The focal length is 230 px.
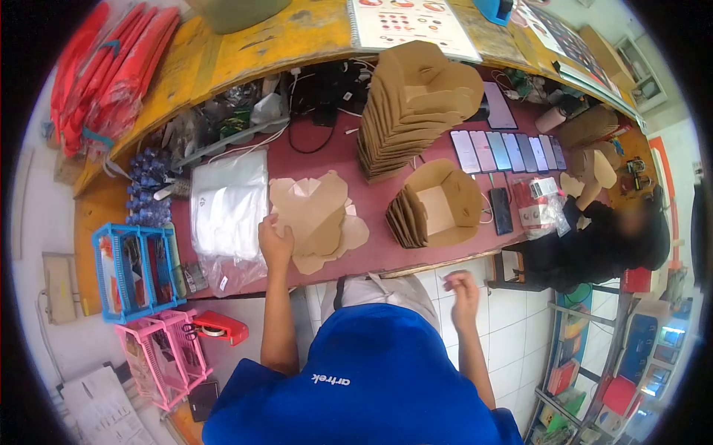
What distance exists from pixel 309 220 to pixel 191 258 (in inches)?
18.95

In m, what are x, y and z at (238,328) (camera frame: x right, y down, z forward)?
(-0.424, 0.327, 0.656)

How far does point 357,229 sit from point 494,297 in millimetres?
1346

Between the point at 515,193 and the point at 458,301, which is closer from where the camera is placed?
the point at 458,301

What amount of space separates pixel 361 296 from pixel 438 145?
22.33 inches

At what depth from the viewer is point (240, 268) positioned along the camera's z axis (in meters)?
0.667

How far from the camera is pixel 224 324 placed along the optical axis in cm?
66.1

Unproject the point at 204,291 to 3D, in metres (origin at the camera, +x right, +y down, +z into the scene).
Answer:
(-0.555, 0.205, 0.651)

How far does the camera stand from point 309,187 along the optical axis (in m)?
0.665

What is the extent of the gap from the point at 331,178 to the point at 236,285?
18.50 inches

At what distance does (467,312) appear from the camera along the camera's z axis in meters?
0.384

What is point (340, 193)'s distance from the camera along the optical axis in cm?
66.6

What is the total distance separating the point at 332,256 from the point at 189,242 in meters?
0.545

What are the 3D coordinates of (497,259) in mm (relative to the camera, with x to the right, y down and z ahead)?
(861, 162, 1251)

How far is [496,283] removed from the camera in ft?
4.261

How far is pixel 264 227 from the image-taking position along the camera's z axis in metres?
0.508

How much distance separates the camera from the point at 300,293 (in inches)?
51.41

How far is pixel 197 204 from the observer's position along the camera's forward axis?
637 mm

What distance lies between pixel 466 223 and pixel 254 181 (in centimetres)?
61.3
